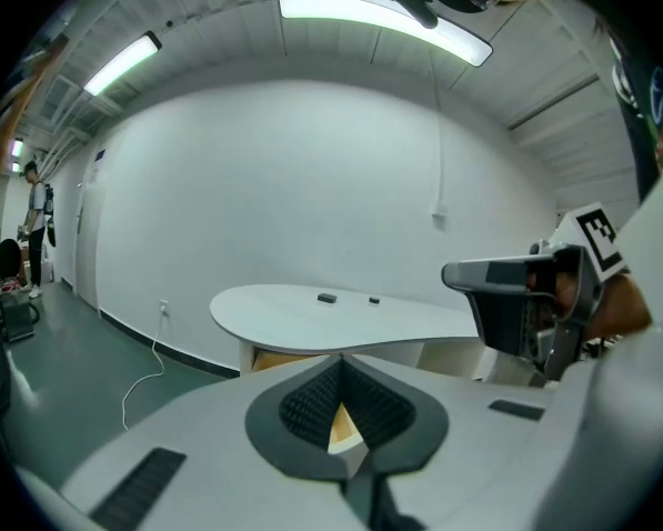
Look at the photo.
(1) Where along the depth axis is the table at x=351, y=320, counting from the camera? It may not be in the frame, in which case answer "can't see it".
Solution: 48.1 centimetres
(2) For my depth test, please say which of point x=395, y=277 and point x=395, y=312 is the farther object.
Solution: Point x=395, y=277
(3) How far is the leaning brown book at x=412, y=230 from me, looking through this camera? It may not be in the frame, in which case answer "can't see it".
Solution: can't see it
